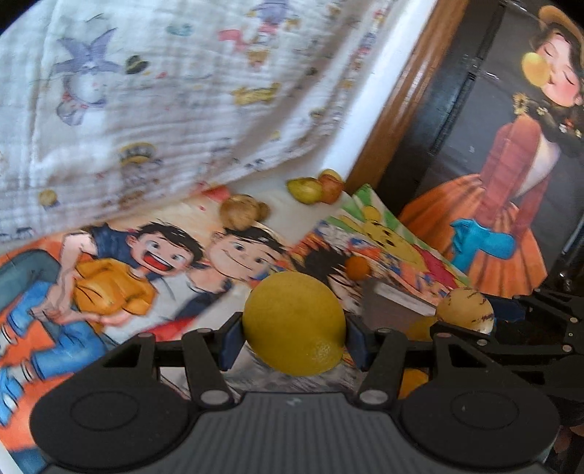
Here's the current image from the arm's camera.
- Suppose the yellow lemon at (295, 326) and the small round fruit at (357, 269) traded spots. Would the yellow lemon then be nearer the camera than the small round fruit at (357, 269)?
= no
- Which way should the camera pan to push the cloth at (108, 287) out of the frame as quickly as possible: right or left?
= right
